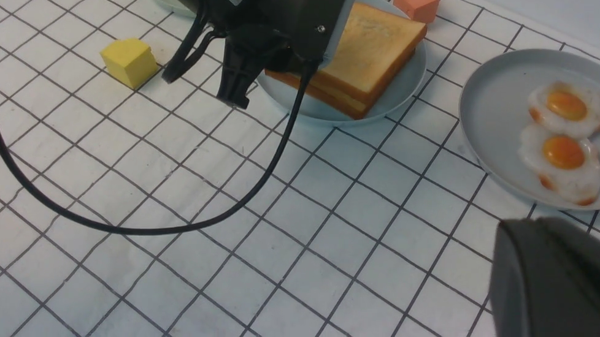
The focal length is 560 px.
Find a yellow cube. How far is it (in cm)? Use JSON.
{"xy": [129, 59], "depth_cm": 55.5}
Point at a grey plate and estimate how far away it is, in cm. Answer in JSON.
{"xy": [502, 83], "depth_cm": 58.6}
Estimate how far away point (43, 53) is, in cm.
60.8
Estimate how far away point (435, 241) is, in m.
0.48
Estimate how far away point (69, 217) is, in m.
0.48
